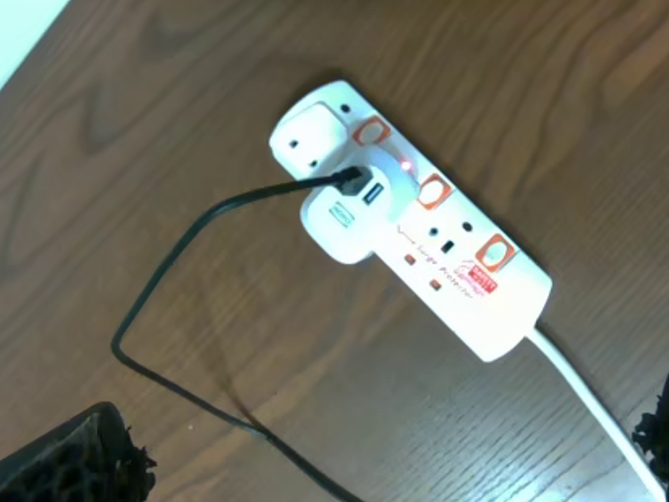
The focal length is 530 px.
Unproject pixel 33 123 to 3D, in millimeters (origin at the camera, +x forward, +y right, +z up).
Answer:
(436, -240, 102)

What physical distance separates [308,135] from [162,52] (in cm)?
14.5

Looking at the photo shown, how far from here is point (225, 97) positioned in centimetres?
38.7

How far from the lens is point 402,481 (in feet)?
1.183

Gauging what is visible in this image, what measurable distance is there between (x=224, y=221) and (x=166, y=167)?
6.2cm

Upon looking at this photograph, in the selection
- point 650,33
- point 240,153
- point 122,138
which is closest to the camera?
point 650,33

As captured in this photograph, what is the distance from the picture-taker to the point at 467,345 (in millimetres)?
346

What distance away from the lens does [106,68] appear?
1.362 feet

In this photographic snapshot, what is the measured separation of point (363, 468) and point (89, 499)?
1.016 feet

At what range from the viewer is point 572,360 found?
327 millimetres

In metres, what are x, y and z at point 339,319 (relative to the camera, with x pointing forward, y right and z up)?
(0.370, 0.004, -0.048)

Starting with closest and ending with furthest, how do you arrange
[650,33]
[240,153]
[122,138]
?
[650,33], [240,153], [122,138]

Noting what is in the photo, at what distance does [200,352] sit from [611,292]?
291 mm

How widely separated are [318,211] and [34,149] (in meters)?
0.268

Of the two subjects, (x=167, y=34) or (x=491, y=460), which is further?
(x=167, y=34)

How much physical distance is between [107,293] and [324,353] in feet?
0.589

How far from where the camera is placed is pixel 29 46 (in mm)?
436

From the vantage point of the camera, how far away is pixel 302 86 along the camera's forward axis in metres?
0.371

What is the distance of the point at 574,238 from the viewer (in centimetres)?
32.5

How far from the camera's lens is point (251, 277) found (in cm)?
38.7

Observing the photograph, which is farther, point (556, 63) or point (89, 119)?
point (89, 119)

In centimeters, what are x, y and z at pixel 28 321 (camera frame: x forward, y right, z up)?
(44.4, -24.6, -5.7)
